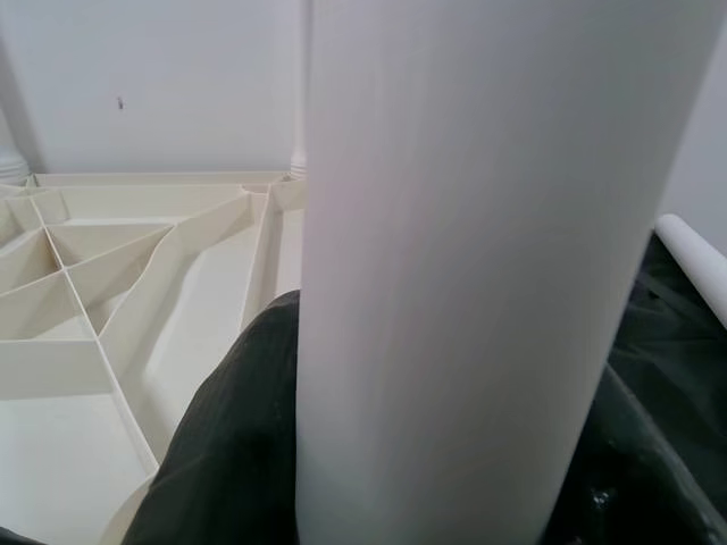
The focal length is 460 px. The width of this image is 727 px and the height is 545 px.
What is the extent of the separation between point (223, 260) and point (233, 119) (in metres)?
0.200

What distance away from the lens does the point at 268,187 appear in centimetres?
45.7

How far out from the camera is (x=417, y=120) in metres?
0.053

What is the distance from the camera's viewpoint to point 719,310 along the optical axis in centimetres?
32.0

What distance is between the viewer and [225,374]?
0.062 m

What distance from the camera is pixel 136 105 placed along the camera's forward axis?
1.565 feet

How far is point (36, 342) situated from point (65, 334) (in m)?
0.061

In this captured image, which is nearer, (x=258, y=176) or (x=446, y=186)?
(x=446, y=186)

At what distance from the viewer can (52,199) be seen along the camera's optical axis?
1.424 feet

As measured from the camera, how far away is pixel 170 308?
0.303 meters

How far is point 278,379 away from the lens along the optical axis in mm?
61

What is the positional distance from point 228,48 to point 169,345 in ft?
1.128

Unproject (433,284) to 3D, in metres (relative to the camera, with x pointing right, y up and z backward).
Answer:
(0.009, -0.002, -0.057)

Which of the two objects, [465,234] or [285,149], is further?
[285,149]

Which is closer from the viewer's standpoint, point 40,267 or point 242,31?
point 40,267

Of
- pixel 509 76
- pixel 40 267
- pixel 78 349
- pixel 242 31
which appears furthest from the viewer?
pixel 242 31

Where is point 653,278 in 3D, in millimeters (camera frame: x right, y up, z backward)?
(242, -10, -377)

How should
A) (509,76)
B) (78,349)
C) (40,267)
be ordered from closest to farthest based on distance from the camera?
(509,76), (78,349), (40,267)

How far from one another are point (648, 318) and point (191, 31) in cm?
48.3

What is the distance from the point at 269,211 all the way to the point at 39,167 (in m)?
0.258

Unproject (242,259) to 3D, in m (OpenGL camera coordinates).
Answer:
(-0.097, 0.006, -0.376)

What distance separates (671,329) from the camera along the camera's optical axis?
30.3 centimetres

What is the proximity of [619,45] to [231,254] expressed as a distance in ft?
1.195
